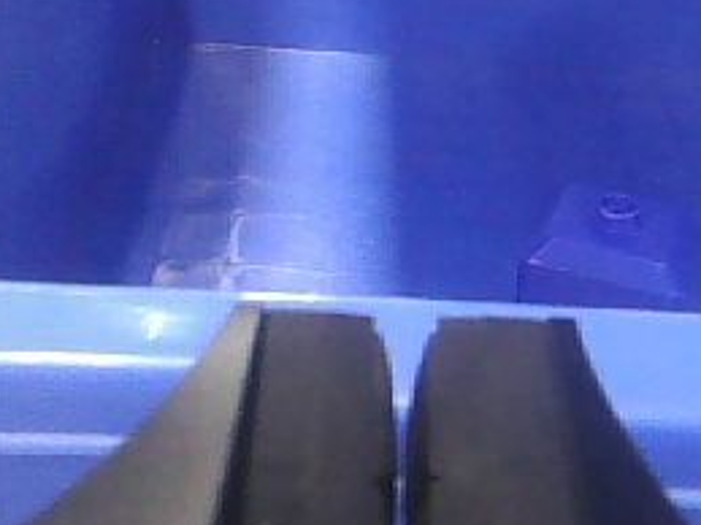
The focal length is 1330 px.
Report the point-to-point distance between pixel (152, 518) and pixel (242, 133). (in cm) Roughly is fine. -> 50
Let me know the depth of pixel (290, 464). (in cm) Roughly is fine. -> 10
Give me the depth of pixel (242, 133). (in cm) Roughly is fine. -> 58
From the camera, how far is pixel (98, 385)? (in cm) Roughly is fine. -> 18
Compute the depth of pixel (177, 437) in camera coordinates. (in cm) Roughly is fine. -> 10
